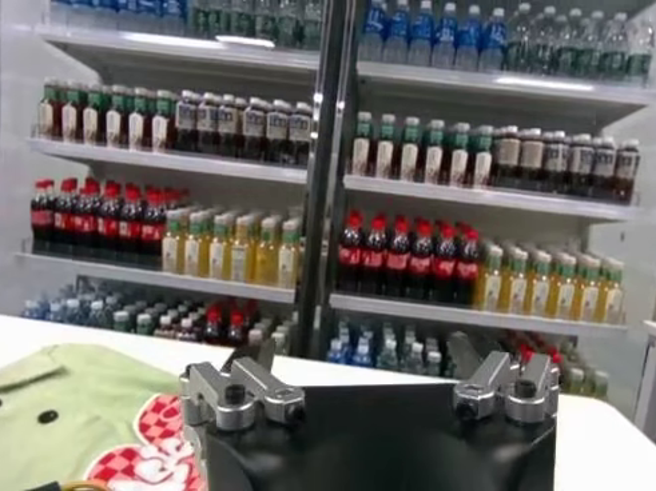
Question: Kindly provide the distance between pixel <67, 371> and pixel <148, 190>.
(A) 4.0 feet
(B) 2.1 feet
Answer: A

Question: Camera-to-pixel <67, 120> range?
(A) 29.1 feet
(B) 4.7 feet
(C) 8.6 feet
(D) 15.8 feet
Answer: B

Question: Which has more distance from the camera: pixel <67, 371> or pixel <309, 339>?
(A) pixel <67, 371>
(B) pixel <309, 339>
Answer: B

